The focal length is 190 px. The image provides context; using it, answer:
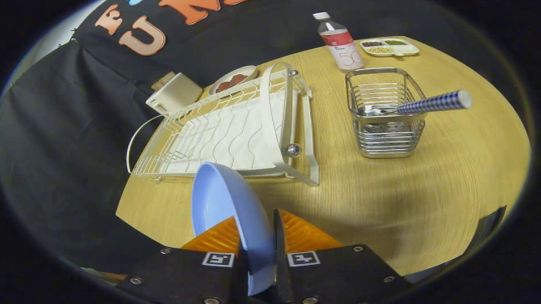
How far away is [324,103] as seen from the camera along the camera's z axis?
33.7cm

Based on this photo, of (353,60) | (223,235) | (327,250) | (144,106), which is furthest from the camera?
(144,106)

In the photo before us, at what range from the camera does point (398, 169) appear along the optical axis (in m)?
0.200

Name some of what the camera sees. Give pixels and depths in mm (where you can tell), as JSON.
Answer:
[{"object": "round wooden table", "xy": [427, 193]}, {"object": "white wire dish rack", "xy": [228, 130]}, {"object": "light blue plate", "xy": [228, 210]}, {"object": "spoon", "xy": [421, 104]}, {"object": "small divided snack tray", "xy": [390, 46], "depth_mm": 325}, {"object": "metal wire basket", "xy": [384, 117]}]

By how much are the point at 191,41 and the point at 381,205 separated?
823mm

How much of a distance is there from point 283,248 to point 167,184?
441 mm

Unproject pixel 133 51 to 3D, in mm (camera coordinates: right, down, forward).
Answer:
(-645, -555, 579)

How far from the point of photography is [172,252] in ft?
0.230

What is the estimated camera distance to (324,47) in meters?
0.450

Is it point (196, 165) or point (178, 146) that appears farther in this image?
point (178, 146)

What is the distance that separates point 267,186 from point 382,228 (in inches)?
7.28

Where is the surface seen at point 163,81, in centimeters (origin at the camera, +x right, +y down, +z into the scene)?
(-39.8, -30.7, 57.0)

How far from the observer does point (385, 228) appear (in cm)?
17.0

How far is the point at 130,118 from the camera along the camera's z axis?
0.842m

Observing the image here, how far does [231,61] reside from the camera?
65.7cm

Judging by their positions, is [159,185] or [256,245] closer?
[256,245]

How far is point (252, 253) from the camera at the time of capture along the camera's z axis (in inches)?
3.64

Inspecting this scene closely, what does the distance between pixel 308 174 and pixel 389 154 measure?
0.392ft
